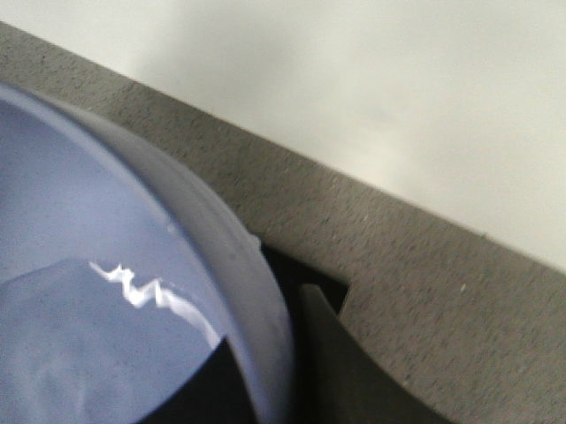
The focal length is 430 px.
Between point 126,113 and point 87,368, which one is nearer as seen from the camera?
point 87,368

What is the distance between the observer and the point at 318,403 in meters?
0.072

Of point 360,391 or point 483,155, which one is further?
point 483,155

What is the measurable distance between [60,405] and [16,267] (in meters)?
0.052

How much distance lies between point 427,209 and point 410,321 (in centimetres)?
11.6

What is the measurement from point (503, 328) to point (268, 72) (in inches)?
11.98

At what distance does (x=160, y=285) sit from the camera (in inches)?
5.83

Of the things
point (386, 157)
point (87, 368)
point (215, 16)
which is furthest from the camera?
point (386, 157)

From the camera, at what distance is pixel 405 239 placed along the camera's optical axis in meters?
0.411

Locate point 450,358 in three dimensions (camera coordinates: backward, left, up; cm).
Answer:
(-36.5, -13.7, -13.0)

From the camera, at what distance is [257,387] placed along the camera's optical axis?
72 millimetres

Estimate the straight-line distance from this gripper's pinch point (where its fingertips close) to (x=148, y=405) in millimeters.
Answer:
66

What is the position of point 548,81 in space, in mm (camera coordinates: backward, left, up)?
(-291, -175, 81)

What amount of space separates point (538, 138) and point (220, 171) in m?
0.273

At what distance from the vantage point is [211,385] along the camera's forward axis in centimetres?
7.1

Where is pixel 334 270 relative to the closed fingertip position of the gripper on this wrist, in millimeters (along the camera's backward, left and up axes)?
(-273, -43, -29)

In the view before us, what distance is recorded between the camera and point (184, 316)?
142 mm

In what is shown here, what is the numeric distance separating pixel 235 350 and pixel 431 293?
0.341m

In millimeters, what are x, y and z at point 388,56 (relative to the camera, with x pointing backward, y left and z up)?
(-323, -76, 108)

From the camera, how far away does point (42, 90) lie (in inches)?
17.87

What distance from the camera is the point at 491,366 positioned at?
0.365 metres

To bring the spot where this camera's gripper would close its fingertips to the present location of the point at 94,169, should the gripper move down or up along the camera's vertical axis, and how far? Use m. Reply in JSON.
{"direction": "up", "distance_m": 0.043}

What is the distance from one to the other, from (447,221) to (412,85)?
15.4 centimetres

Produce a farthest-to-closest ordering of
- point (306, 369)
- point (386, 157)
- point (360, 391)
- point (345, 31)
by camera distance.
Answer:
point (386, 157)
point (345, 31)
point (306, 369)
point (360, 391)

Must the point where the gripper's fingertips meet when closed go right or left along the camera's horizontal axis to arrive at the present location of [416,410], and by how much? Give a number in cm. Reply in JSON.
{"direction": "right", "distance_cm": 1.8}

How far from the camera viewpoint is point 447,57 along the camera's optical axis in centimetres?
30.5

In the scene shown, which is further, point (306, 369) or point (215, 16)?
point (215, 16)
